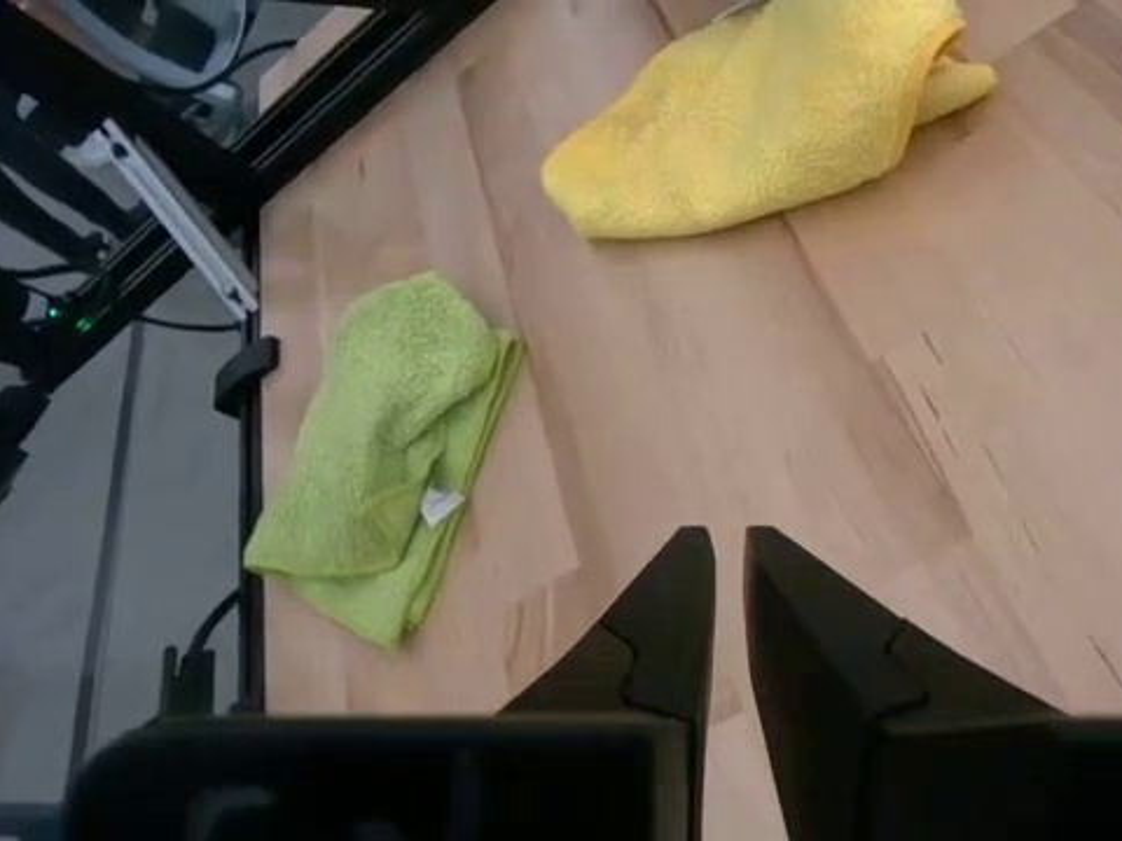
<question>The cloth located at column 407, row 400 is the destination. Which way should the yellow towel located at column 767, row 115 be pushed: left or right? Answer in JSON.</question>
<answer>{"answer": "left"}</answer>
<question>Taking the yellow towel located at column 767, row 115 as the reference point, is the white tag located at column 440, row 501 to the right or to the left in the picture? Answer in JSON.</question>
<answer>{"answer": "left"}</answer>
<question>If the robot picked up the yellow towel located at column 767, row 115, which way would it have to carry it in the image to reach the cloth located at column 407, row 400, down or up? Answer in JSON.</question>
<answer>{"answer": "down"}</answer>
